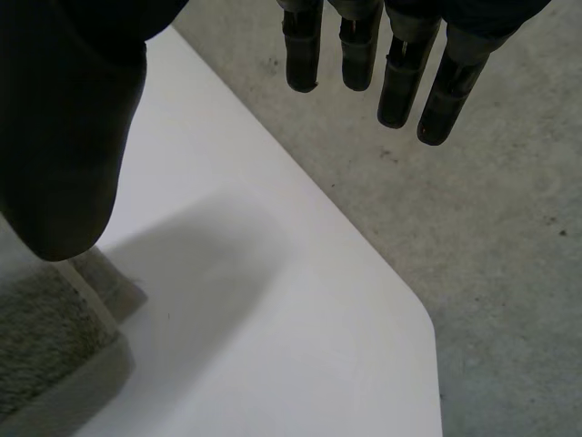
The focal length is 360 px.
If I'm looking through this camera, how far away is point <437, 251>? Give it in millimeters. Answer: 582
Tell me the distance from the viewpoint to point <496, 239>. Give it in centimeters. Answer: 54.0
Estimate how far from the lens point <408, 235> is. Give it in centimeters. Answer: 59.2
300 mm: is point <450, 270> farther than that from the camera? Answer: yes
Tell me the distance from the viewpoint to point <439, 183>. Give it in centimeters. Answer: 54.6
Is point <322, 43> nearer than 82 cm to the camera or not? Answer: yes
